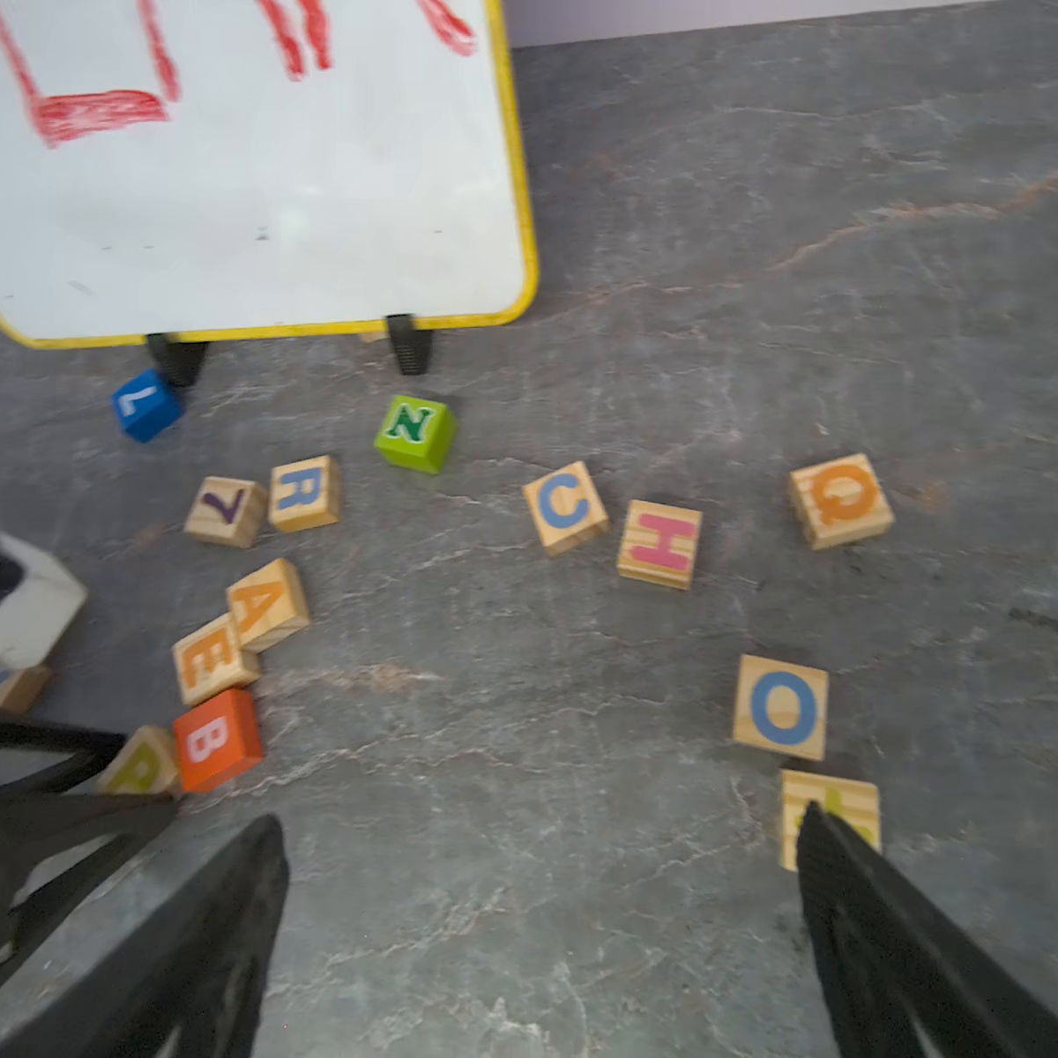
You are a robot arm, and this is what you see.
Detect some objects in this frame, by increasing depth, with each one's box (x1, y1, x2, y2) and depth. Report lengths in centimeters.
wooden letter block: [734, 655, 829, 761], 21.5 cm
wooden letter block: [791, 454, 894, 549], 23.9 cm
wooden letter block: [617, 500, 703, 590], 24.7 cm
wooden letter block: [174, 689, 264, 794], 25.2 cm
wooden letter block: [524, 461, 610, 556], 26.1 cm
wooden letter block: [173, 615, 260, 706], 26.9 cm
wooden letter block: [227, 559, 310, 652], 27.3 cm
green letter block: [375, 396, 457, 474], 28.6 cm
wooden letter block: [269, 456, 342, 533], 29.2 cm
wooden letter block: [184, 477, 267, 548], 29.7 cm
blue letter block: [113, 369, 183, 443], 33.5 cm

